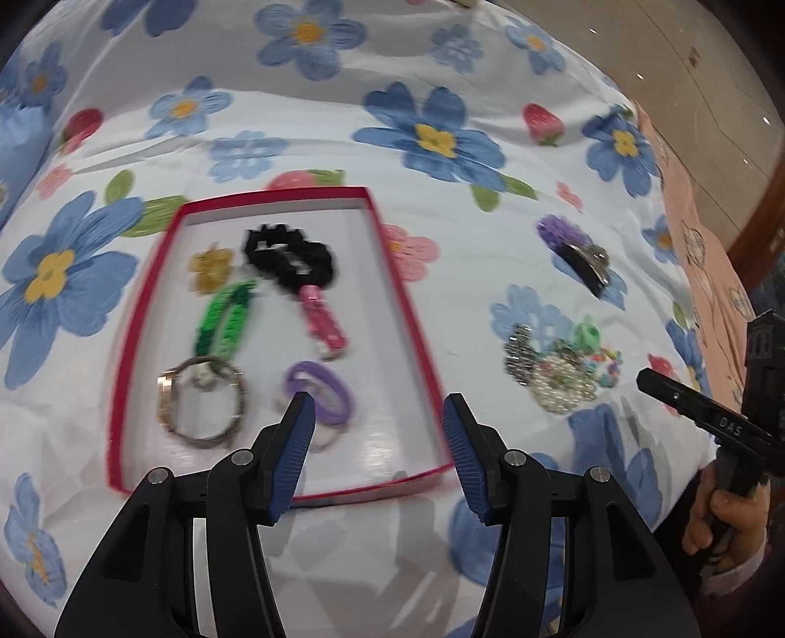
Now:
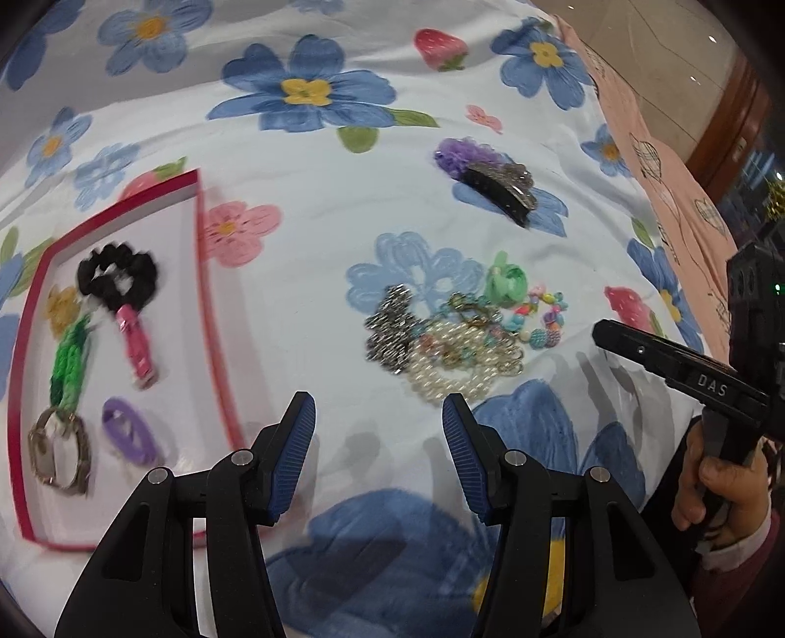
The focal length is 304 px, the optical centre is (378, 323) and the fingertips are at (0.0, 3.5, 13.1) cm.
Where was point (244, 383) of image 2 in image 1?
[436, 375]
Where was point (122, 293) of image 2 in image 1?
[298, 272]
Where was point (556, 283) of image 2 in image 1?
[617, 344]
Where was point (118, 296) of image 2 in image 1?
[294, 274]
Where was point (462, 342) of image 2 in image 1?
[563, 371]
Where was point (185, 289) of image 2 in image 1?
[366, 286]
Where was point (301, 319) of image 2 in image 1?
[462, 335]
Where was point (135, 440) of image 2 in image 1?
[333, 404]
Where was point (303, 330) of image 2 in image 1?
[464, 343]
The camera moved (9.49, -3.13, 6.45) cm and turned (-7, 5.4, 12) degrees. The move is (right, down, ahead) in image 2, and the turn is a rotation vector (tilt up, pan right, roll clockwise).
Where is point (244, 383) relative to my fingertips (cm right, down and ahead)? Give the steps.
Match in image 1: (436, 375)
Lens distortion: too large to triangulate
Depth by eye ≈ 16.1 cm
Right of the camera ≈ -7.8 cm
Down from the camera ≈ 3.5 cm
Offset = (right, down, depth) − fingertips = (-7.8, 3.5, 16.1) − (0.0, 3.5, 13.1) = (-7.8, 0.0, 3.0) cm
Between the fingers? no
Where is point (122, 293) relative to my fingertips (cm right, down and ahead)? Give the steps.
Match in image 1: (298, 272)
Lens distortion: too large to triangulate
Depth by eye ≈ 16.6 cm
Right of the camera ≈ -19.2 cm
Down from the camera ≈ -2.2 cm
Offset = (right, down, depth) − fingertips = (-19.2, -2.2, 16.6) − (0.0, 3.5, 13.1) = (-19.2, -5.7, 3.5) cm
Between the fingers? no
